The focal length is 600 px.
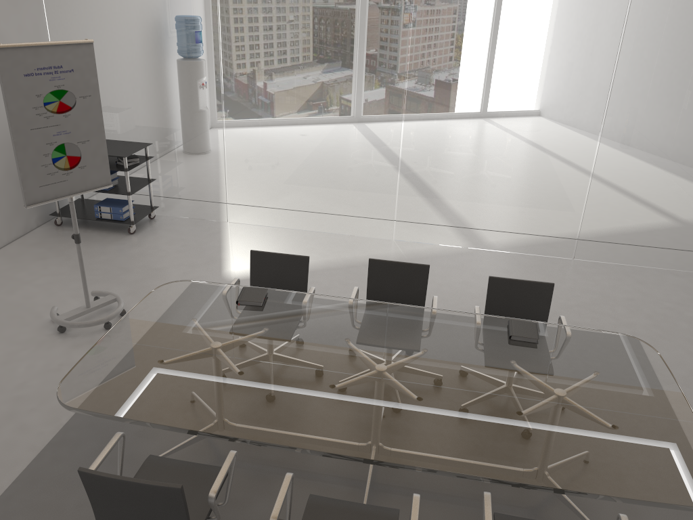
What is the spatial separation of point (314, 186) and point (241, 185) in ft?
2.69

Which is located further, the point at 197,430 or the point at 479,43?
the point at 479,43

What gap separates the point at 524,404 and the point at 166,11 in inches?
201

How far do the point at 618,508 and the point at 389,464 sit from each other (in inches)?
62.1

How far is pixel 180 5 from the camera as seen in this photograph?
5.88 m

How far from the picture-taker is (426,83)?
578 cm

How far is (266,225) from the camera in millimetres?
6706

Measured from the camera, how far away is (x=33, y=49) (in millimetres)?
3857

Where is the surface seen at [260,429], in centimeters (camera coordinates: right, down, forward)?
(-38, 75, 265)

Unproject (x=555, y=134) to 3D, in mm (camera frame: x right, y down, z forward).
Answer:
(2010, -1205, 5760)

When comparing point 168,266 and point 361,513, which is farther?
point 168,266

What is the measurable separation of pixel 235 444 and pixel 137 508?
48.8 inches

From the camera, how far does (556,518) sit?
125 inches

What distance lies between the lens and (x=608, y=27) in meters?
5.31

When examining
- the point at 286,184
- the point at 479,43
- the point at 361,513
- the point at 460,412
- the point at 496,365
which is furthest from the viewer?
the point at 286,184

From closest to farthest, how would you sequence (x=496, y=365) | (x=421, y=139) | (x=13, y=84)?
(x=496, y=365)
(x=13, y=84)
(x=421, y=139)

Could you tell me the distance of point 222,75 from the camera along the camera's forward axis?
6.09m

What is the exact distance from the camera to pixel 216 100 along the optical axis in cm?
621

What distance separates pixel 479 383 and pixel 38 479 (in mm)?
2435

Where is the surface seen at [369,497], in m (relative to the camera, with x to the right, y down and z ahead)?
(0.12, 1.29, 3.26)

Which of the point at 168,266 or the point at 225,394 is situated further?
the point at 168,266

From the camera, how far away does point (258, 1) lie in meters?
5.74

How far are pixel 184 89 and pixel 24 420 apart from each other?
3758 mm
